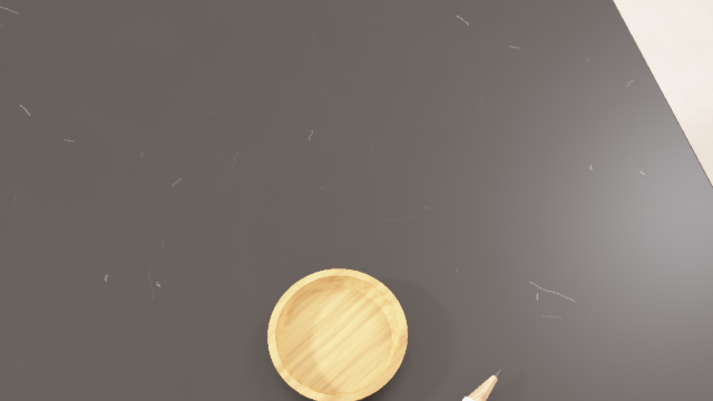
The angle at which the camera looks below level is 61°.
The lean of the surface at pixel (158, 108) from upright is 90°.
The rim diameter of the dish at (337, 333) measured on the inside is 6 centimetres.
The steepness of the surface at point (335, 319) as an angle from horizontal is 0°.
